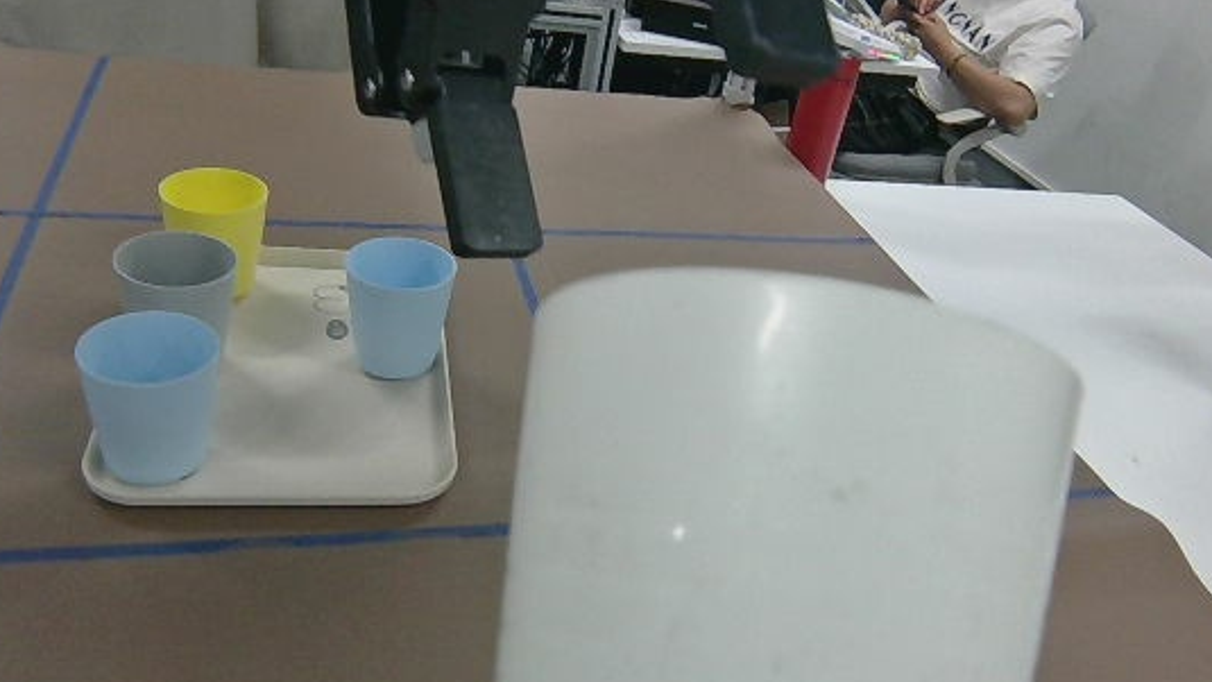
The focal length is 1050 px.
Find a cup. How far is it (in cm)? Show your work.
Pixel: (148, 363)
Edges: (147, 311), (147, 483)
Span in the image = 483 - 311 = 172 px
Actual span ≈ 10.3 cm
Distance from the camera = focal length * actual span / span in the image = 1050 * 10.3 / 172 = 62.9 cm
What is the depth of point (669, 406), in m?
0.11
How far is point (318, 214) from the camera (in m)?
0.96
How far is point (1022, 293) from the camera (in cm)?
131.4
